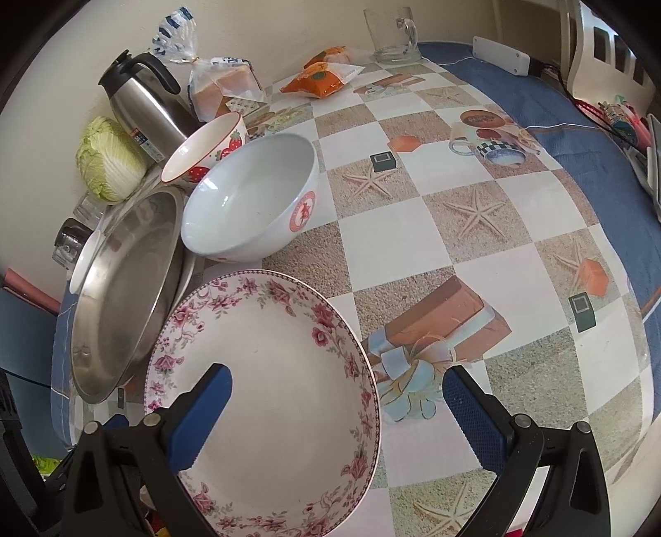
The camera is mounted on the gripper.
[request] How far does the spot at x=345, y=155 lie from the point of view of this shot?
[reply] 21.4 cm.
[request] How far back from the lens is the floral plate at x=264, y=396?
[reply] 14.6 cm.
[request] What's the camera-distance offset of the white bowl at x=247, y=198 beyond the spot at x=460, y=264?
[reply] 5.5 cm.
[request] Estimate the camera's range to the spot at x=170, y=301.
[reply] 15.8 cm.
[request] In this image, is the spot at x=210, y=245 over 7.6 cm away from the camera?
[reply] Yes.
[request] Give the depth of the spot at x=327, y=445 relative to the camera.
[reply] 12.2 cm.
